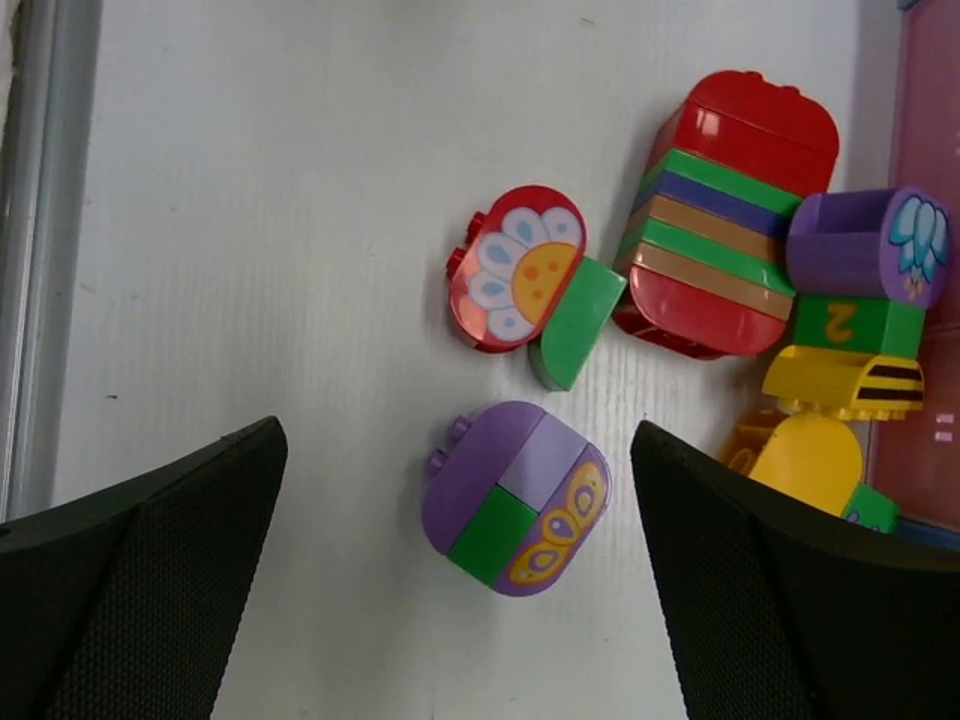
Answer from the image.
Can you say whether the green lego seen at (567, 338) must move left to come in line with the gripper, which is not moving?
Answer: Yes.
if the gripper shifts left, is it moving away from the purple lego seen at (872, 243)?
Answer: Yes.
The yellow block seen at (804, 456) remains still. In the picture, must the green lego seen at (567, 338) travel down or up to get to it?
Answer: down
